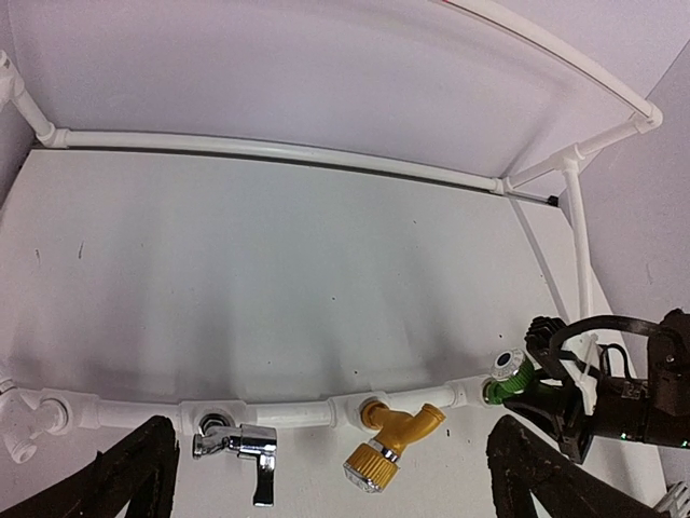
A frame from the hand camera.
Q: So how far is point column 135, row 189 from point column 528, row 158, in cm?
A: Between point column 135, row 189 and point column 528, row 158, the distance is 74.8 centimetres.
Q: Which is nearer to the camera, would you say: point column 135, row 189 or point column 377, row 194?
A: For point column 135, row 189 versus point column 377, row 194, closer to the camera is point column 135, row 189.
Q: Need depth of point column 528, row 158 from the camera. (in cm)
A: The distance between the camera and point column 528, row 158 comes out to 70.1 centimetres.
Q: What's the camera's distance to point column 366, row 257, in cm?
A: Point column 366, row 257 sits 51.4 centimetres from the camera.
Q: Depth reading at point column 622, row 194, in cm?
A: In camera coordinates, point column 622, row 194 has a depth of 64.7 centimetres.
Q: distance from camera to point column 323, row 45, in cm?
A: Point column 323, row 45 appears at a camera distance of 47.3 centimetres.
Q: Depth of point column 181, row 77 from the viewer, in cm?
A: The camera sees point column 181, row 77 at a depth of 47.5 centimetres.
